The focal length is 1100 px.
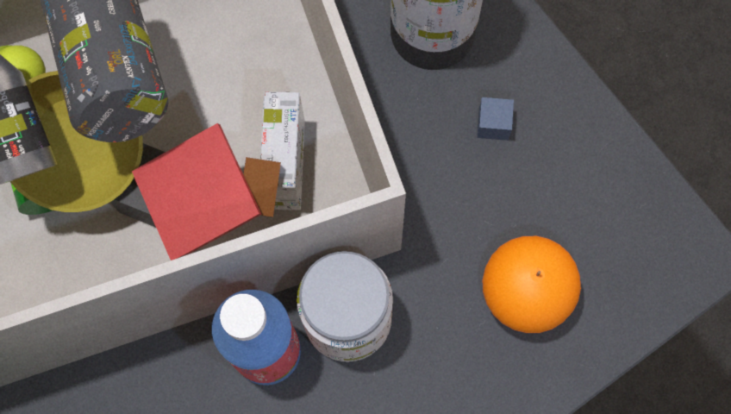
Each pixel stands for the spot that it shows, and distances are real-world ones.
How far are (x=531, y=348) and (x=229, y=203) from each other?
0.28m

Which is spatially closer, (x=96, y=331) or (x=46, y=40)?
(x=96, y=331)

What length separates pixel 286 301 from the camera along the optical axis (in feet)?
3.01

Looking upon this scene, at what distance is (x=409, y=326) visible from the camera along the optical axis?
91.0cm

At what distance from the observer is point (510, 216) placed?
3.066ft

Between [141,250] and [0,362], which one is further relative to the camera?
[141,250]

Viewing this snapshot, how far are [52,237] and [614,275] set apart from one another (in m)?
0.48

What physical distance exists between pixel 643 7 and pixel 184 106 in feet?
3.33

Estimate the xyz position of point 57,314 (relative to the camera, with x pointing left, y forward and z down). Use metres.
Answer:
(0.211, 0.752, 0.074)

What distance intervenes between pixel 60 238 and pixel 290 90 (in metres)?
0.23

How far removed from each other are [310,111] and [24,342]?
316mm

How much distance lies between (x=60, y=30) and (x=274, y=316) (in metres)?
0.26

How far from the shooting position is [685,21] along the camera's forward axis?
5.701 ft

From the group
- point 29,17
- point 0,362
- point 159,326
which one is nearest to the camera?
point 0,362

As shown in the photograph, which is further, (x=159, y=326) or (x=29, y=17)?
(x=29, y=17)

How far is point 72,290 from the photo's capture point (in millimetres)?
919

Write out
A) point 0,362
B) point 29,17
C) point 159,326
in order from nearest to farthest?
point 0,362, point 159,326, point 29,17

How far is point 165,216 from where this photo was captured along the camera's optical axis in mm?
854

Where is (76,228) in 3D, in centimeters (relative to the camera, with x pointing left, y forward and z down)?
(24.6, 93.3, 1.9)

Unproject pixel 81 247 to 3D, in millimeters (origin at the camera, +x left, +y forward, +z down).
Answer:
(240, 928, 35)

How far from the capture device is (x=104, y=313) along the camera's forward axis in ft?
2.60

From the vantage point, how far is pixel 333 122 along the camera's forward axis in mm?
956

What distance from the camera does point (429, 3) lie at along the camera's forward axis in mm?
847
